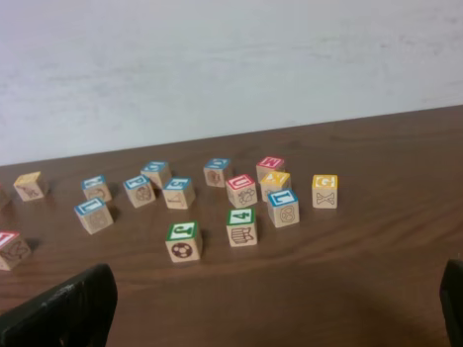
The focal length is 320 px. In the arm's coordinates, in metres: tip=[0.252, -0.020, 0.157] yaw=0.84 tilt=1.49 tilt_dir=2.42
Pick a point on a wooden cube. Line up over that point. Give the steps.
Wooden cube: at (4, 250)
Where the gripper would land: below the picture
Gap right in the picture ≈ -0.310 m
Gap up in the picture ≈ 0.195 m
Picture right, in the arm's axes = (cos(yaw), sin(yaw)) = (cos(0.84), sin(0.84)) = (0.667, 0.745)
Picture up, in the arm's axes = (-sin(yaw), cos(yaw)) = (-0.745, 0.667)
Move = gap right × picture right + gap up × picture up = -0.310 × (0.667, 0.745) + 0.195 × (-0.745, 0.667) = (-0.352, -0.101) m
New position = tip + move = (0.252, -0.020) + (-0.352, -0.101) = (-0.100, -0.121) m
Length of the move = √((-0.352)² + (-0.101)²) = 0.366 m
Lined up before the move (within 0.02 m)? 0.366 ≥ 0.02, so no
